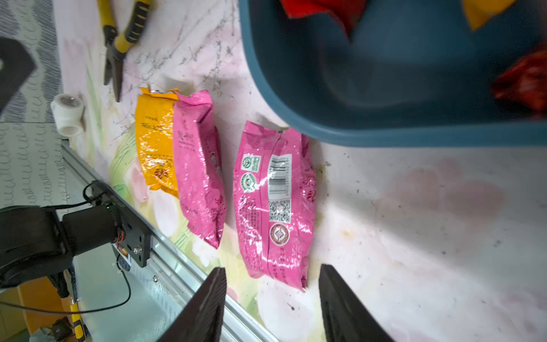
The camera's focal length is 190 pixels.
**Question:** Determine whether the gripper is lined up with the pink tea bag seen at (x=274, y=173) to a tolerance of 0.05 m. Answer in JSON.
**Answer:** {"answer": true}

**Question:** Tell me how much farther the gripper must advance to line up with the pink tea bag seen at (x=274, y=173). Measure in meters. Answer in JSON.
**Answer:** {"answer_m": 0.055}

